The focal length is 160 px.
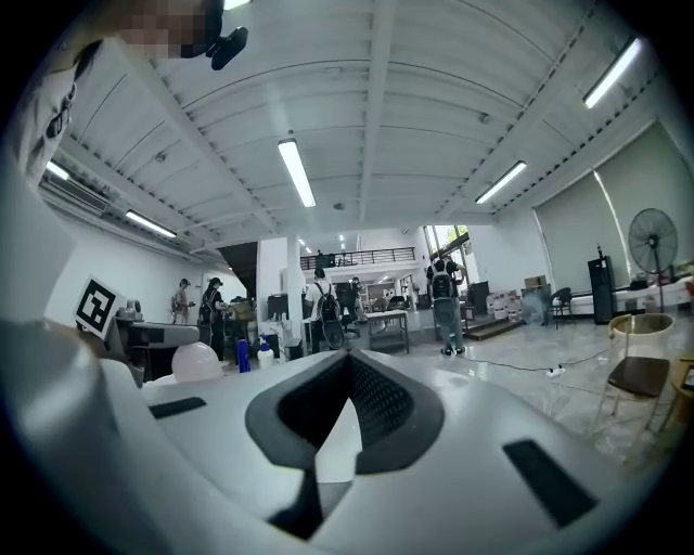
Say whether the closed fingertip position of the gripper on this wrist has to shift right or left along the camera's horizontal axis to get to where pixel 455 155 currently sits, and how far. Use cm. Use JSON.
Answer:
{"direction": "right", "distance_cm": 161.7}

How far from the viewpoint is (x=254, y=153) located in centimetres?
169.6

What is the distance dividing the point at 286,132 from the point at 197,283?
546.5 centimetres

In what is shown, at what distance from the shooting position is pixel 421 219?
373.1cm

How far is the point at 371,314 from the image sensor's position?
3158 millimetres

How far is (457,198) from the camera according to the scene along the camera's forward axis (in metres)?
2.907

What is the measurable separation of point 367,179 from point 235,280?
5.514 meters

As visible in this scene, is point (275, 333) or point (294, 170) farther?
point (275, 333)

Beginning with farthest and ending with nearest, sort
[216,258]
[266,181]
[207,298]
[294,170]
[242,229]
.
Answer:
[216,258] > [242,229] > [207,298] > [266,181] > [294,170]

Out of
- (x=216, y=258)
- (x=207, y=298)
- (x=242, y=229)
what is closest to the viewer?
(x=207, y=298)

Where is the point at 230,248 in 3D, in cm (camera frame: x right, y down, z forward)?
(-336.2, -67.1, 401.6)

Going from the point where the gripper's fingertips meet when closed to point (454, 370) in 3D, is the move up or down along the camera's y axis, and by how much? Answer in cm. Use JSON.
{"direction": "down", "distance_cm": 124.5}

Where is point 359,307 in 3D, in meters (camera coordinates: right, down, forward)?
(0.215, 0.758, 3.514)

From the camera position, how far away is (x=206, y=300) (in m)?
2.688

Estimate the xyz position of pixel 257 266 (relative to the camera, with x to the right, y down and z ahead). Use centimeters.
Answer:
(-224.7, -15.7, 369.8)

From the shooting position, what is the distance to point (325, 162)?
81.87 inches

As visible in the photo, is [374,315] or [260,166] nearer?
[260,166]

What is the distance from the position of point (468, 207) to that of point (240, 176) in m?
4.905

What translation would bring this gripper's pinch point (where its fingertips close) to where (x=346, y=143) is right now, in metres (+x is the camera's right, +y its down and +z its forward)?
(-0.033, -1.708, 1.681)

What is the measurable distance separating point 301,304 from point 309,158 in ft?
8.958

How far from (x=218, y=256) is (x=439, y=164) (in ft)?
21.349

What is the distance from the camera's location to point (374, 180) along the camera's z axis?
2547 millimetres

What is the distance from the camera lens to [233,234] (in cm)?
360.7

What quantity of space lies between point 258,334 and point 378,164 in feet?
13.129

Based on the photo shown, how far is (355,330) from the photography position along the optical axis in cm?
352.2

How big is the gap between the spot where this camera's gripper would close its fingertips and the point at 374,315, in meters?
3.128

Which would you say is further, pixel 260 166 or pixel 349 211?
pixel 349 211
